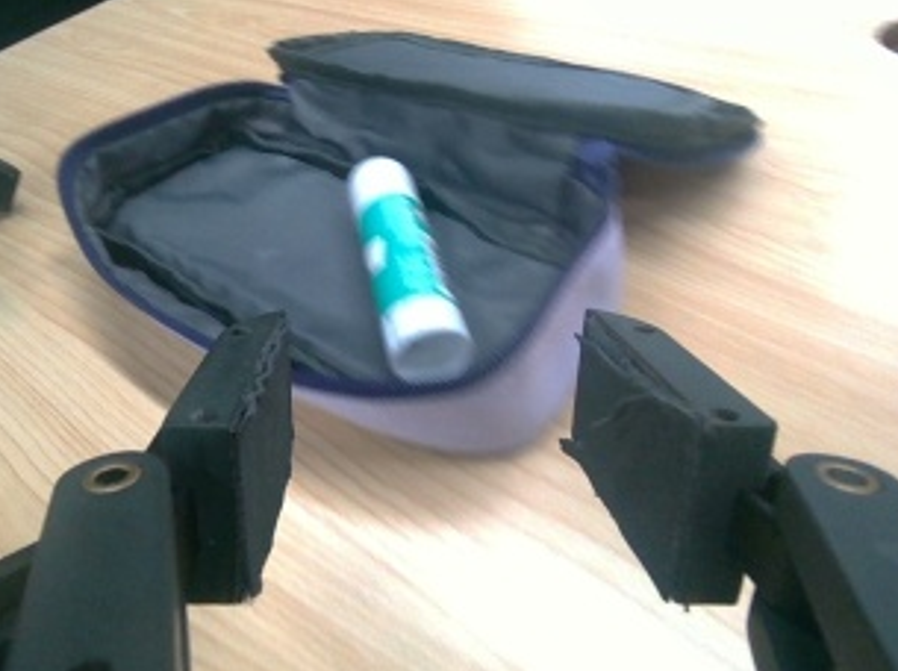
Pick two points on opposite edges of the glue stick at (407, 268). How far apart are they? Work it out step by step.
Physical span ≈ 2.2 cm
Edge pixels: (372, 282), (436, 258)
Span in pixels = √((436 − 372)² + (282 − 258)²) = 68 px
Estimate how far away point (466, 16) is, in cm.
40.5
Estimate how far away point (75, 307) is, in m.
0.265
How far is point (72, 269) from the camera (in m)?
0.284
